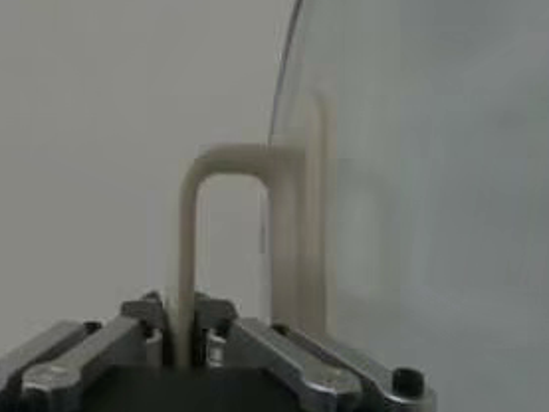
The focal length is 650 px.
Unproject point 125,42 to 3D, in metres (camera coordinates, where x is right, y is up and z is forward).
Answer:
(-0.134, 0.148, 0.569)

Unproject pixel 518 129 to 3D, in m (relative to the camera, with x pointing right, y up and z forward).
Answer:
(0.116, 0.038, 0.341)

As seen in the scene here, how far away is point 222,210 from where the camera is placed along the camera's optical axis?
1.935ft

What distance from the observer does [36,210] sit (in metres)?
0.559

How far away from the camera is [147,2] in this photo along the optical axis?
572mm

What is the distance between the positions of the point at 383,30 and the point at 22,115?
0.314 metres

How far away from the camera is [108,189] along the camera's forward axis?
0.570 m

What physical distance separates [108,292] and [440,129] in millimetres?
317

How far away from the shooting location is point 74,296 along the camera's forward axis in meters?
0.568

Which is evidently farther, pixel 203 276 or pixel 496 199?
pixel 203 276

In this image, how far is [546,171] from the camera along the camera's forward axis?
12.61 inches

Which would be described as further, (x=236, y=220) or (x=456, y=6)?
(x=236, y=220)

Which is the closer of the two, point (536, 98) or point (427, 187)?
point (536, 98)

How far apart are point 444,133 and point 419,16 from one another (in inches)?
3.50

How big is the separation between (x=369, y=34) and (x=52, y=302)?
1.153 ft

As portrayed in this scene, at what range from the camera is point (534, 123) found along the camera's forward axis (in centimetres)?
32.9

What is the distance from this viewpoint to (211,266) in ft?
1.933

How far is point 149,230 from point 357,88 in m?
0.217

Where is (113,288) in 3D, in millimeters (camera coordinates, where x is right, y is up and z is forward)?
(-143, -74, 574)

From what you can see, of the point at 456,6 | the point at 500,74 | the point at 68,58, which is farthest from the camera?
the point at 68,58

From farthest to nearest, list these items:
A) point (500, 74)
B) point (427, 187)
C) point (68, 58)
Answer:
1. point (68, 58)
2. point (427, 187)
3. point (500, 74)

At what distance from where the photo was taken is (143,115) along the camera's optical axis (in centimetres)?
57.4
